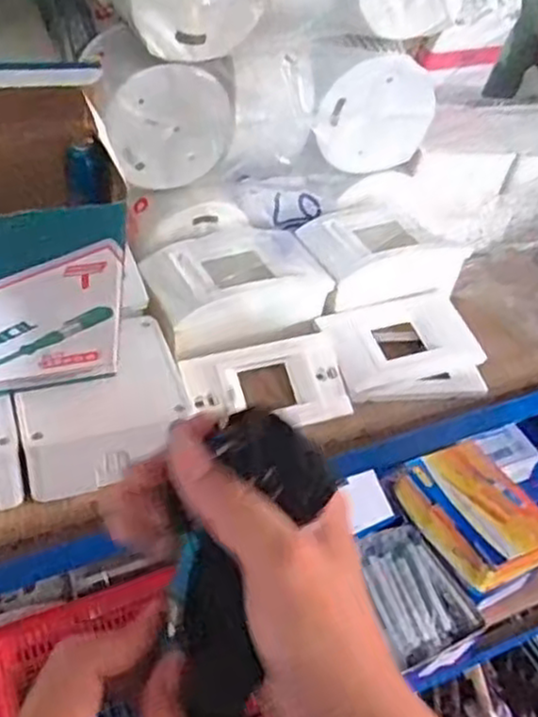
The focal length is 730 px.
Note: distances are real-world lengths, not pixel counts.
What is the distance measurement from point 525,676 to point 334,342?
3.953 feet

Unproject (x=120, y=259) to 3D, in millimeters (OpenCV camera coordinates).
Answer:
(-78, -52, 380)

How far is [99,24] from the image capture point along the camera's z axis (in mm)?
515

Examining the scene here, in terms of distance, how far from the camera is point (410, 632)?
36.07 inches

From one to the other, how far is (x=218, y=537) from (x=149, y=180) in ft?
0.963

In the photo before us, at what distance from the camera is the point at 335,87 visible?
523mm

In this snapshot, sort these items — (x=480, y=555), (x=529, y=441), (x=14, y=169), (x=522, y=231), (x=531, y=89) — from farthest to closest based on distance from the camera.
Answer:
(x=529, y=441) → (x=480, y=555) → (x=531, y=89) → (x=522, y=231) → (x=14, y=169)

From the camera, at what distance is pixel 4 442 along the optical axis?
0.414 meters

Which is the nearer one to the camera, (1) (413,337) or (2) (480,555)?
(1) (413,337)

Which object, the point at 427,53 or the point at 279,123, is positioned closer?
the point at 279,123

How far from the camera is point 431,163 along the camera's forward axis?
2.108 ft

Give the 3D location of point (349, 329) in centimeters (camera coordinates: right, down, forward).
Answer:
(6.0, -2.2, 55.0)

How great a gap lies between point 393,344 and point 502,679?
3.766ft

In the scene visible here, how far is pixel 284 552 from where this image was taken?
1.042ft

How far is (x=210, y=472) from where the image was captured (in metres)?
0.333

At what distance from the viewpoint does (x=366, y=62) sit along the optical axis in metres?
0.514

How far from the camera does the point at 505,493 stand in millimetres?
989

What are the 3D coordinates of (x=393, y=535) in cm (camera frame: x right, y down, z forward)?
(16.6, 23.7, 100.1)

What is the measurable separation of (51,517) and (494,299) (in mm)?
401

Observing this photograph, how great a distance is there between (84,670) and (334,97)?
15.97 inches

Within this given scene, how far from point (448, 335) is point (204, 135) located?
0.788ft

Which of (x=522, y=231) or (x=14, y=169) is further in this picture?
(x=522, y=231)

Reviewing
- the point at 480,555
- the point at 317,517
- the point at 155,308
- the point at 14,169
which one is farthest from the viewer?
the point at 480,555
